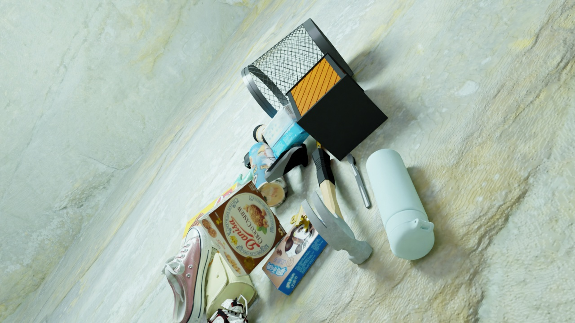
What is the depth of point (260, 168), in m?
1.024
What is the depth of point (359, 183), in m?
0.807
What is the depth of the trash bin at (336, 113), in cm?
93.6
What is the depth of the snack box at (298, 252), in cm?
80.1
